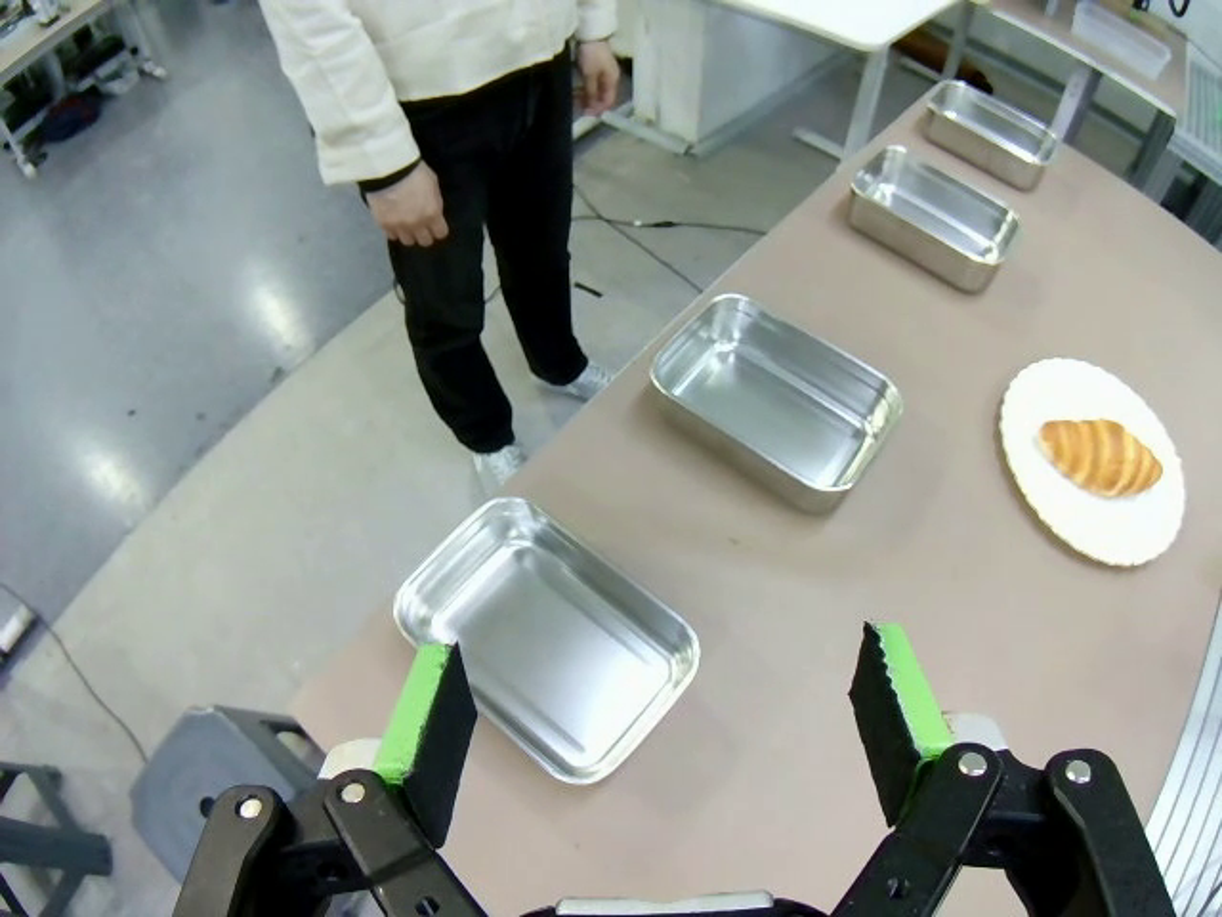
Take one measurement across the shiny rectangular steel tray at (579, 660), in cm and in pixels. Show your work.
True size ≈ 18.7 cm
Edges: (445, 543), (652, 729)
Size in pixels = √((652 − 445)² + (729 − 543)²) = 278 px
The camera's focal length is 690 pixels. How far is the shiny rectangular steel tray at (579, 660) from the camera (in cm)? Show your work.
Depth = focal length × true size / size in pixels = 690 × 18.7 / 278 = 46.4 cm
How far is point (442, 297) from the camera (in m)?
1.095
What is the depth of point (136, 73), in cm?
296.2
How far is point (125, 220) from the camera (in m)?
2.215
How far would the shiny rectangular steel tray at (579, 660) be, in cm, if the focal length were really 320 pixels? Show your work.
Depth = focal length × true size / size in pixels = 320 × 18.7 / 278 = 21.5 cm
